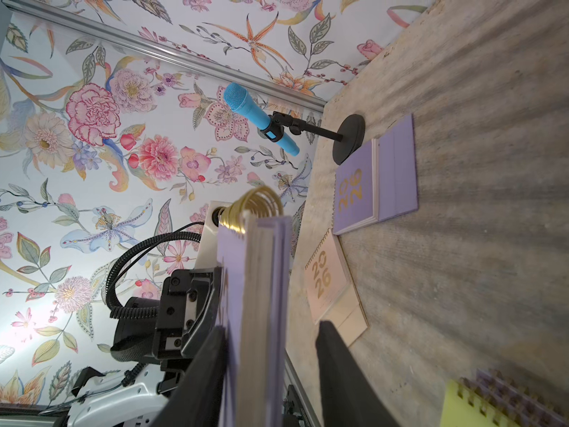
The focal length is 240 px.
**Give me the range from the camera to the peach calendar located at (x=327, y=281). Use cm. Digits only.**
52.5

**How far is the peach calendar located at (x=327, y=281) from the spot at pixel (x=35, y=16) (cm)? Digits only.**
104.8

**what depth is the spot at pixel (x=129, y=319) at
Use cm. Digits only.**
24.4

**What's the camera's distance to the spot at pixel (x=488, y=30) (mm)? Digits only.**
297

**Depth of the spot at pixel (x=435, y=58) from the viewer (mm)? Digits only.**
369

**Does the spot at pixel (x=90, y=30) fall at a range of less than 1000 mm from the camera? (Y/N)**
Y

